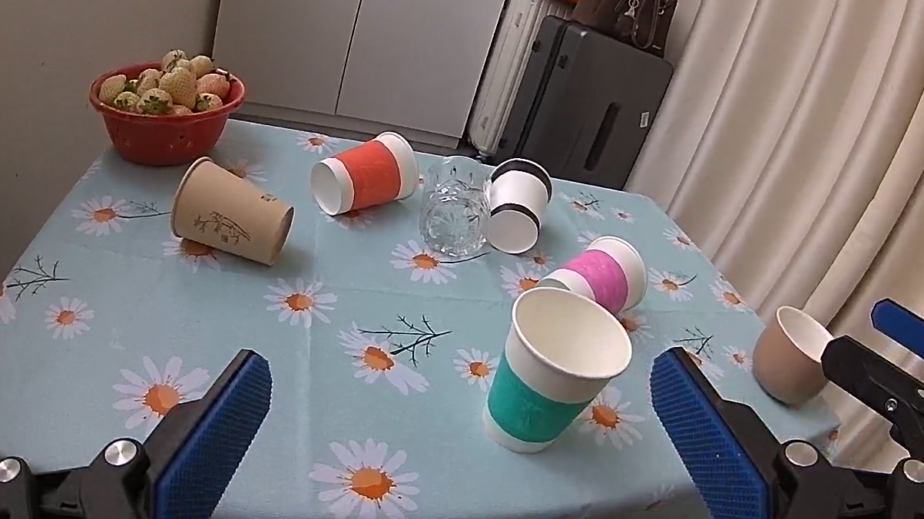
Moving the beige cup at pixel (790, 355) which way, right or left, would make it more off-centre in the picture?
right

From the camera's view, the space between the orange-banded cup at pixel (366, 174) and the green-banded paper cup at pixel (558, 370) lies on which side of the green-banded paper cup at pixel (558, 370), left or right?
left

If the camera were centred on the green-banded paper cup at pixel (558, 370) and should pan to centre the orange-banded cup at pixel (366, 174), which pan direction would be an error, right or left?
right

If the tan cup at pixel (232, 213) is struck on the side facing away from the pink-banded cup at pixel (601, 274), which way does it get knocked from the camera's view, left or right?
right

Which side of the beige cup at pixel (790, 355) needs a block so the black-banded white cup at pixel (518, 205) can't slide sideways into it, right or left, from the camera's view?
left

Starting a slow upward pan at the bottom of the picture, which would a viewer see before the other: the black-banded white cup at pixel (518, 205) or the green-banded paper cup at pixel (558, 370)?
the green-banded paper cup

